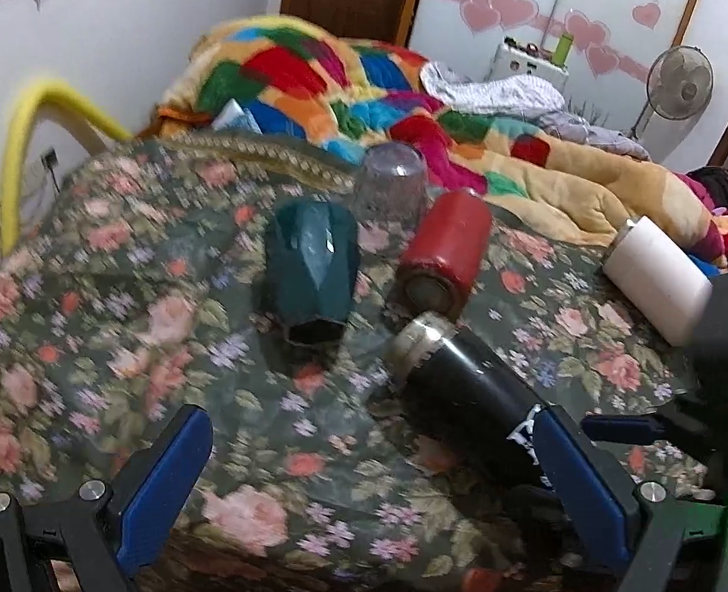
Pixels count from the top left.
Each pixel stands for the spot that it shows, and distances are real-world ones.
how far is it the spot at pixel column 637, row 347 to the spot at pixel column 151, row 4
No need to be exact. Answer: About 186 centimetres apart.
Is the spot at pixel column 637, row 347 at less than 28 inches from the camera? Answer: Yes
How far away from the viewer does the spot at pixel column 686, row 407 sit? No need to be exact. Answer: Approximately 16 centimetres.
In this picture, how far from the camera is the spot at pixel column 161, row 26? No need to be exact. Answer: Somewhere near 121 centimetres.
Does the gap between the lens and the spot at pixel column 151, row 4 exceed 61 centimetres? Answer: Yes
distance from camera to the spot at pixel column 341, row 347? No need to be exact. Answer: 27 centimetres from the camera.
